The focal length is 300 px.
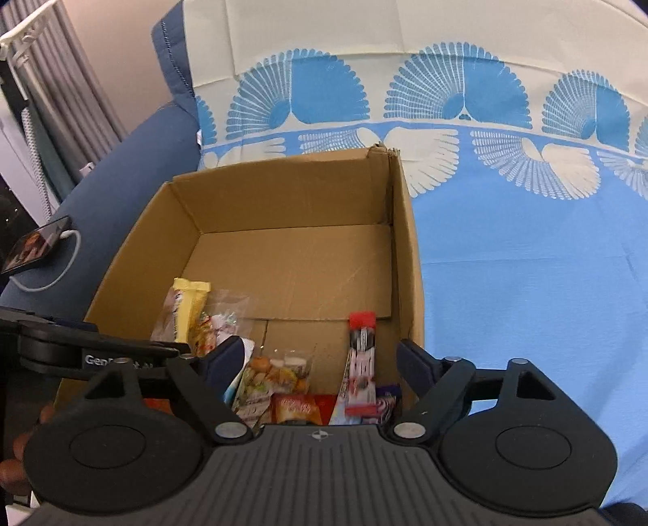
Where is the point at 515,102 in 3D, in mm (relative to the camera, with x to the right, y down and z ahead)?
(344, -301, 396)

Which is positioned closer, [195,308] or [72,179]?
[195,308]

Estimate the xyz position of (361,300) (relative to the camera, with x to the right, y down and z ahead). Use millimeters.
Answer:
(38, 29, 300)

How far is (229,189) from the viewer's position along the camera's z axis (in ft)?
1.146

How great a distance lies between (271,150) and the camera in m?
0.503

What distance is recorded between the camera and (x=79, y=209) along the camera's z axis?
333 mm

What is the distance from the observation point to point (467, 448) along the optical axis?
0.048 metres

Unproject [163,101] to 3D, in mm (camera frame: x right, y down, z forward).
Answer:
(-486, -522, 727)

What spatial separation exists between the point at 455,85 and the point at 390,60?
0.119 metres

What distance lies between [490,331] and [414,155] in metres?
0.310

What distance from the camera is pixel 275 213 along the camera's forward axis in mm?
372

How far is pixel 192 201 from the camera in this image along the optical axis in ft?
1.209

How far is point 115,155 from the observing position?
43.0cm

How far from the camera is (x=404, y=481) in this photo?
0.042 m

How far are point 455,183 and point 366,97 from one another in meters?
0.212

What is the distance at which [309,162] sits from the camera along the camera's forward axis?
0.308 metres

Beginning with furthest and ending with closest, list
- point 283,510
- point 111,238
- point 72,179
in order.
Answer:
point 72,179, point 111,238, point 283,510

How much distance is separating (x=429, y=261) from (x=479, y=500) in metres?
0.330

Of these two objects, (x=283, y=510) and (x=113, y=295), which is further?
(x=113, y=295)

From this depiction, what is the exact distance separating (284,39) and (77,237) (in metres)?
0.457

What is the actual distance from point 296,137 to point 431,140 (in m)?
0.231

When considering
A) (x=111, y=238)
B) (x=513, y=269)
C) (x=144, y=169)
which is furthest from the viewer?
(x=144, y=169)

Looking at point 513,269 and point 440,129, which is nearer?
point 513,269
